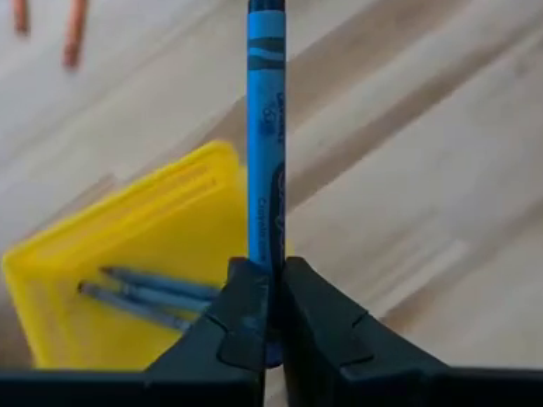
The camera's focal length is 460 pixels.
depth to the yellow basket at (131, 247): 30.6 cm
the blue crayon at (265, 115) distance from lens: 9.6 cm
